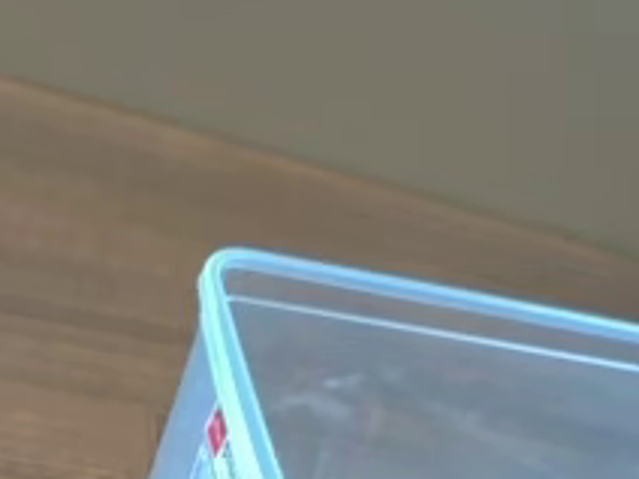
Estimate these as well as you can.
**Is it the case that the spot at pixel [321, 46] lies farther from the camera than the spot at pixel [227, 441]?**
yes

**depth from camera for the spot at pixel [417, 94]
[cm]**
65 centimetres

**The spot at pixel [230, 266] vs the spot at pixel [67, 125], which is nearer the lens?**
the spot at pixel [230, 266]

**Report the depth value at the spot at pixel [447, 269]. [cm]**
60 centimetres

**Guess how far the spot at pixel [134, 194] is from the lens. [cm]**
53 centimetres

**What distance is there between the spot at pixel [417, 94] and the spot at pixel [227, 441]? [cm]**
43 centimetres

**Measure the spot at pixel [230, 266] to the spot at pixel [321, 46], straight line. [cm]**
35 centimetres

